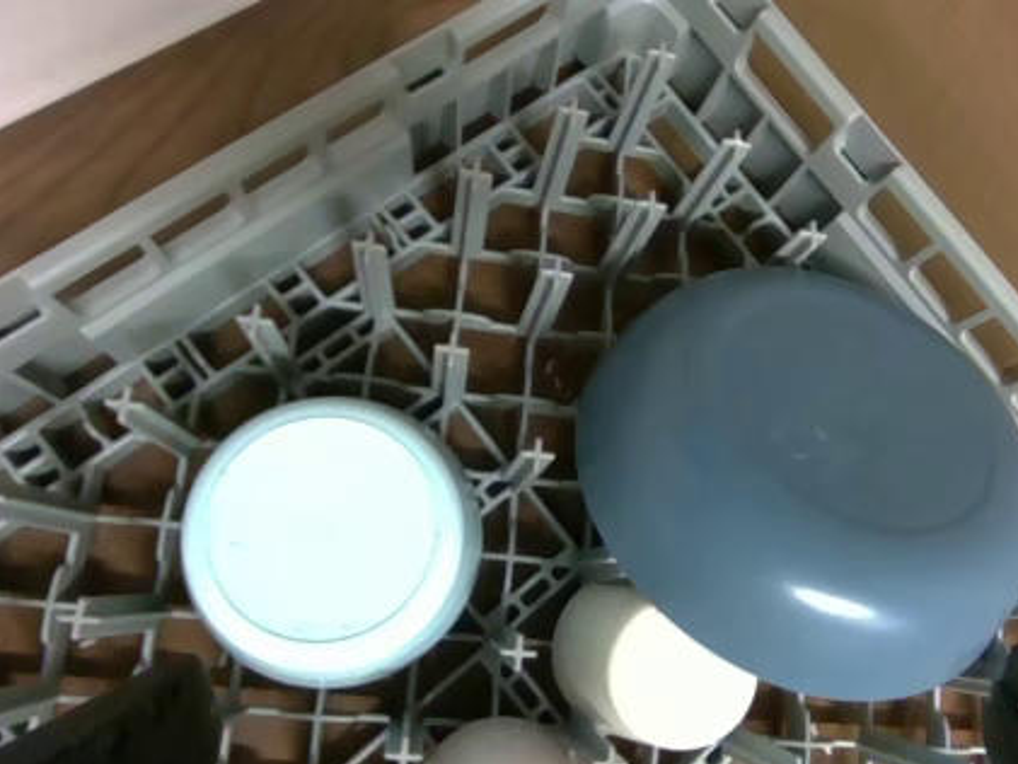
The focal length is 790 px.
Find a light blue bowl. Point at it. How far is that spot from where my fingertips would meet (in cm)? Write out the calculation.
Where the fingertips would meet: at (588, 720), depth ~ 9.5 cm
Light blue bowl: at (330, 537), depth ~ 28.1 cm
Ahead = object depth - fingertip depth = 28.1 - 9.5 = 18.6 cm
Right of the fingertips ~ -9.3 cm
Down from the fingertips ~ 0.3 cm
Straight-line distance = sqrt(ahead**2 + right**2 + down**2) = sqrt(18.6**2 + (-9.3)**2 + 0.3**2) = 20.8 cm
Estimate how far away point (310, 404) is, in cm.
29.0
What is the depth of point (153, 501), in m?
0.353
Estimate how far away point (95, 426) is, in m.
0.350
